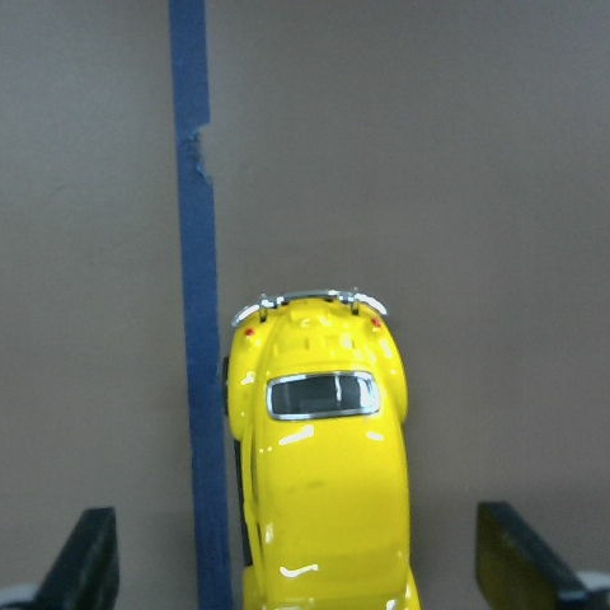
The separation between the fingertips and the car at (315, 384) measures 4.4 centimetres.
